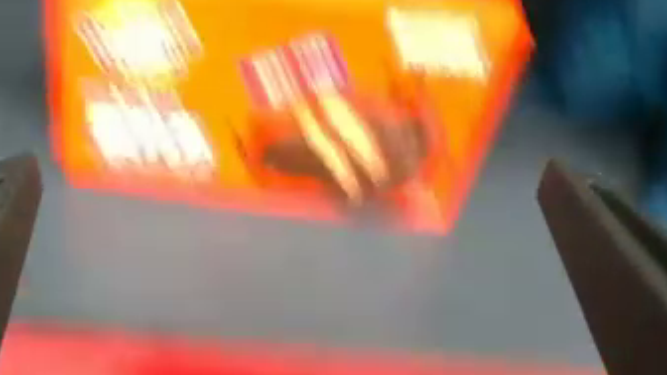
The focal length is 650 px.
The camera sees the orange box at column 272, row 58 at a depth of 9.8 inches.
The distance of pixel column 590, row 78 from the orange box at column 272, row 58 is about 8.7 inches.
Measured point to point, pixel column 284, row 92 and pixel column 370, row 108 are 1.4 inches apart.
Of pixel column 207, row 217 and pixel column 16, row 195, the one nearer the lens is pixel column 16, row 195.
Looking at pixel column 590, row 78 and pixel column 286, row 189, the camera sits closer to pixel column 286, row 189.
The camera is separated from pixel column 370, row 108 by 10.4 inches.
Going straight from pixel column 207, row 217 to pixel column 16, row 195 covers 6.7 inches.
